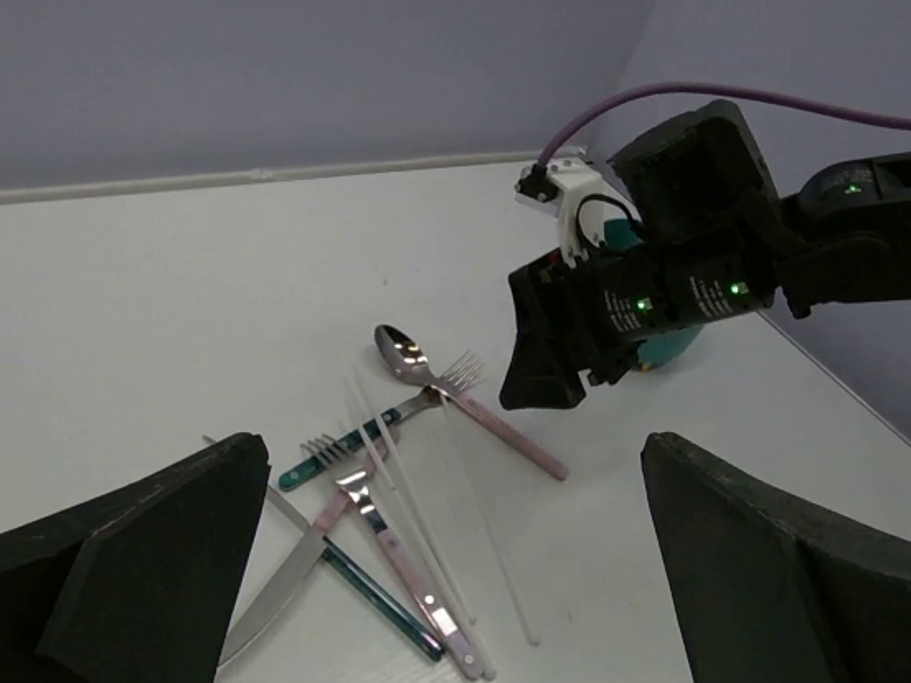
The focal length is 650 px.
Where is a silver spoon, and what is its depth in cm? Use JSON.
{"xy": [401, 355], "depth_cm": 56.5}
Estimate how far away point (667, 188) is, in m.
0.348
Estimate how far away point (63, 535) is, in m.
0.086
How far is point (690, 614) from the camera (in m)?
0.120
